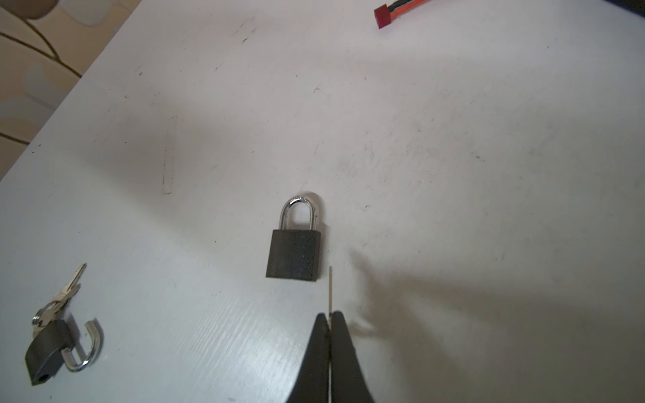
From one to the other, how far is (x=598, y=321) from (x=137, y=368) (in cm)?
26.3

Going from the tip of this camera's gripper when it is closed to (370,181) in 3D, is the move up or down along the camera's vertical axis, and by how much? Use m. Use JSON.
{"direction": "up", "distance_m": 0.059}

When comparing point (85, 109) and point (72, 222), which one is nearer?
point (72, 222)

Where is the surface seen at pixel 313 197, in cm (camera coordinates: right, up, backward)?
(-1.2, -0.1, -15.8)

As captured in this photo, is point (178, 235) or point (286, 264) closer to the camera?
point (286, 264)

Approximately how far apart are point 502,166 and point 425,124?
0.164 feet

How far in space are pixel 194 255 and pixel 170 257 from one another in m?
0.024

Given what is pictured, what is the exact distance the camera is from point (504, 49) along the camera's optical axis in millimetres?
150

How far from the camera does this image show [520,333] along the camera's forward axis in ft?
0.333

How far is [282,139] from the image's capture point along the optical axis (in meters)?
0.185

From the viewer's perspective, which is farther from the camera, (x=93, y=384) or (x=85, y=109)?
(x=85, y=109)

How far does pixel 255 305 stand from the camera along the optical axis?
14.5 cm

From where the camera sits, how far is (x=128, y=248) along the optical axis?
200mm

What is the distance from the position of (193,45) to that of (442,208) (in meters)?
0.339

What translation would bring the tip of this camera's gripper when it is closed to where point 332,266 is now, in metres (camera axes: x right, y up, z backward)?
(0.002, 0.010, -0.043)

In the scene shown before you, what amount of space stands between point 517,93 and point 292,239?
6.33 inches

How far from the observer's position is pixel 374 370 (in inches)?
4.50

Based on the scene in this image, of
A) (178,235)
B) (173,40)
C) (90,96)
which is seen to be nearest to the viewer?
(178,235)

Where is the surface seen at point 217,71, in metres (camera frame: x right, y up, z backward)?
(-0.125, 0.128, -0.248)

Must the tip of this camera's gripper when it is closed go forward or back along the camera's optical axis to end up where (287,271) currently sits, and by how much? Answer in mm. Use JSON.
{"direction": "forward", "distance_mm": 40}

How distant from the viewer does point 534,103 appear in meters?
0.132

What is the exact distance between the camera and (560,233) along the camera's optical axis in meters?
0.109

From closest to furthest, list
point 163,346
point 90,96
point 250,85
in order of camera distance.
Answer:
point 163,346 → point 250,85 → point 90,96

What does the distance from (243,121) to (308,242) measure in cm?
13.3

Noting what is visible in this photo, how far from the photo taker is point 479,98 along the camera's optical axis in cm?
14.4

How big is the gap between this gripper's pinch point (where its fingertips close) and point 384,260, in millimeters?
50

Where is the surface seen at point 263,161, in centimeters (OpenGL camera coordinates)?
(-5.4, 2.6, -18.3)
